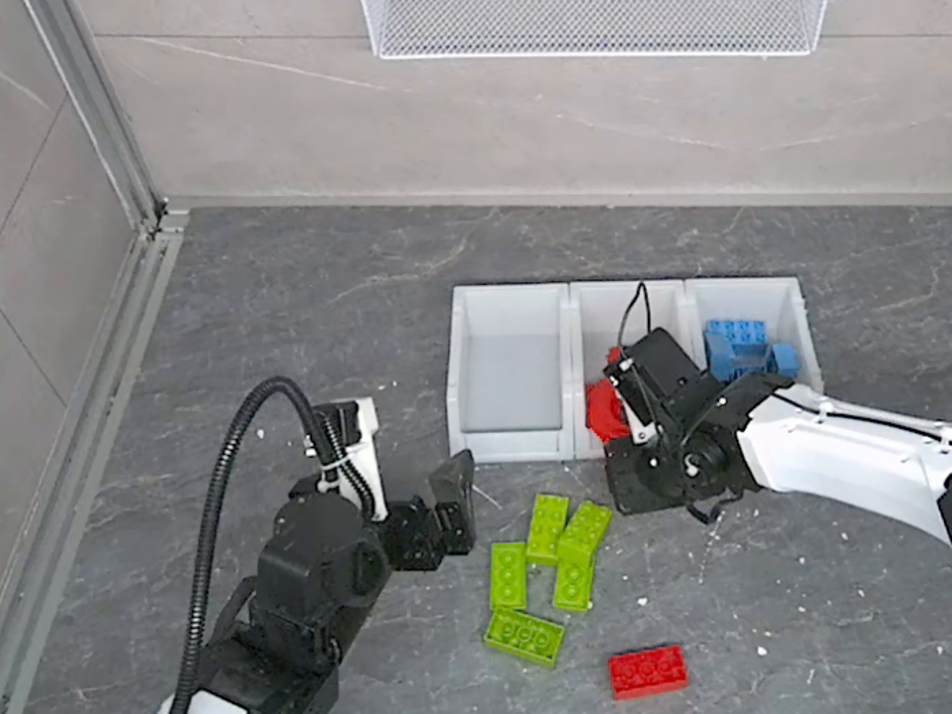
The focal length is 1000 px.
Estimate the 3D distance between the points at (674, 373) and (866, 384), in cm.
37.4
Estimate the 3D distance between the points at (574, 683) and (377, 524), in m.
0.255
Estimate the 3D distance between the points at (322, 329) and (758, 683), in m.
0.586
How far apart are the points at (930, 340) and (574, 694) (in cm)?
54.8
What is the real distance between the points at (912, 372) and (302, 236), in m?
0.723
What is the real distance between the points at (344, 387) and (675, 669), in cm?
44.9
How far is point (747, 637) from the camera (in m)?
0.890
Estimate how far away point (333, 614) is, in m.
0.671
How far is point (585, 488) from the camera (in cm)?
98.8
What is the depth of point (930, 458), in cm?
57.2
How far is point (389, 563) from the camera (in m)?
0.734
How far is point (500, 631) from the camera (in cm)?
88.1
